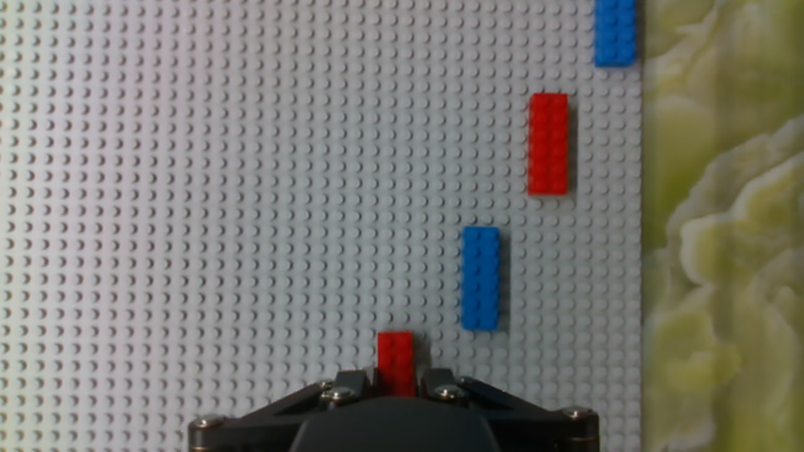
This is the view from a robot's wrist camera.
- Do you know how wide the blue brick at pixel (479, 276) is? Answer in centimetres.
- Approximately 1.7 cm.
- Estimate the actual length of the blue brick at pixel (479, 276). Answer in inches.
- Approximately 1.9 in.
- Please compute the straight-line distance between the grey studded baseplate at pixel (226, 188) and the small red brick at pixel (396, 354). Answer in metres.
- Approximately 0.110 m.
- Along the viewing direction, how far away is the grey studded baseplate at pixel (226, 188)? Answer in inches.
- Approximately 10.5 in.
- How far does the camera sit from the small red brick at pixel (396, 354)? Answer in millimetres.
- Approximately 256 mm.
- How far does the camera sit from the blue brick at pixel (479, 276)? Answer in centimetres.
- Approximately 26.0 cm.
